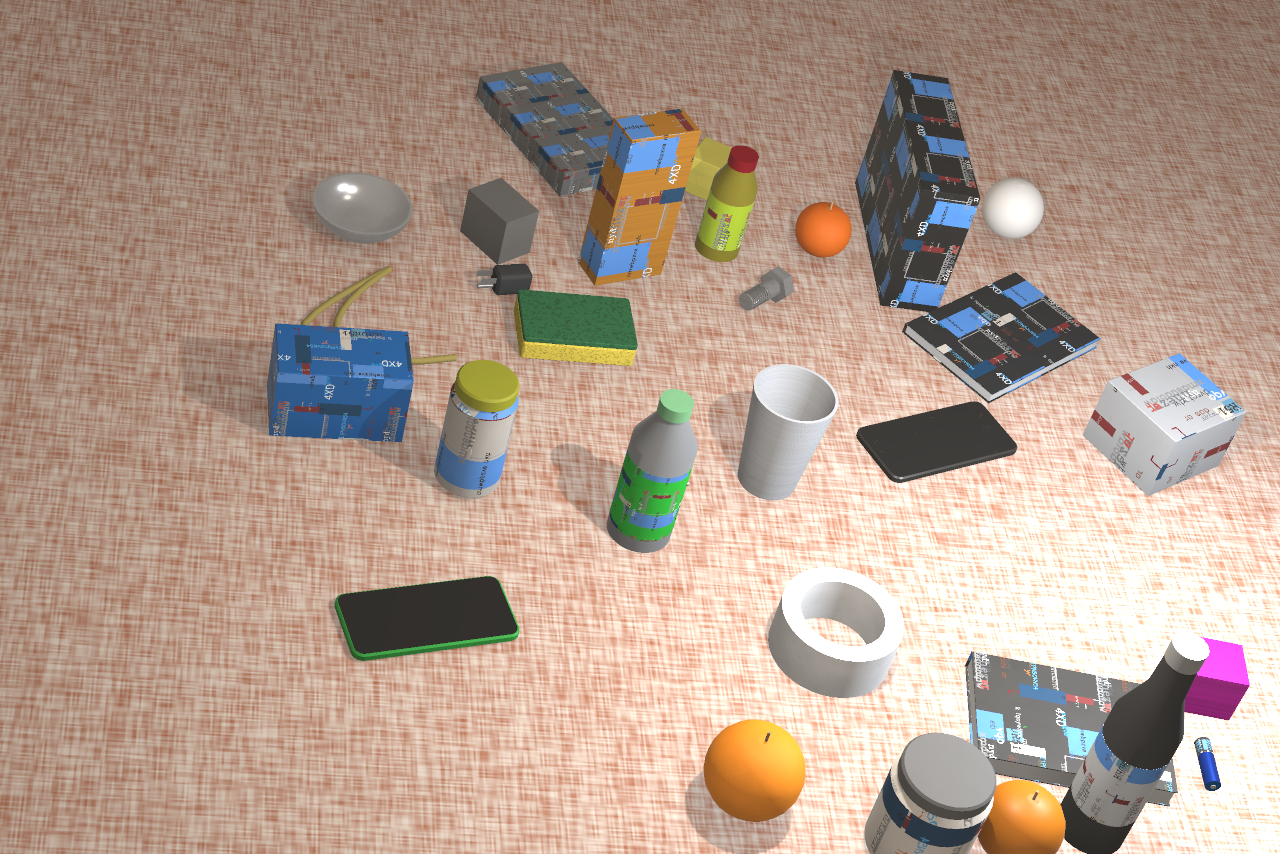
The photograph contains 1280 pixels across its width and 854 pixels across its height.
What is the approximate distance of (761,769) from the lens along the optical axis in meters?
1.792

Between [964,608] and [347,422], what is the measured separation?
0.588 m

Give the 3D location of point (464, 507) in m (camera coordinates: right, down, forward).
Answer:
(-0.158, 0.072, 2.036)

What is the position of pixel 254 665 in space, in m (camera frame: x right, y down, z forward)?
(-0.315, 0.195, 1.850)

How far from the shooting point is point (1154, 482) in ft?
7.343

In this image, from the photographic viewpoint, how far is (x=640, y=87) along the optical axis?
2.596 metres

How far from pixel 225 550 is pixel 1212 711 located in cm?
88.7

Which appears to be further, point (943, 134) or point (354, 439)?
point (943, 134)

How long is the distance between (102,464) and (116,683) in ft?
0.818

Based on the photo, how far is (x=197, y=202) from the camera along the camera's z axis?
7.457ft

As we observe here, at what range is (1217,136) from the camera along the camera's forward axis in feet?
9.152

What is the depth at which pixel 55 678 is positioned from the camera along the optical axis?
1797mm

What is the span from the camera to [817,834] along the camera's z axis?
6.055ft

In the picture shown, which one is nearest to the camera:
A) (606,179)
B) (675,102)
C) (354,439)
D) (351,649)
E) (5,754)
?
(5,754)

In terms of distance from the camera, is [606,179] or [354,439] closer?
[354,439]

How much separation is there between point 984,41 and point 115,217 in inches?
45.68

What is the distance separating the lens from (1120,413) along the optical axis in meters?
2.249
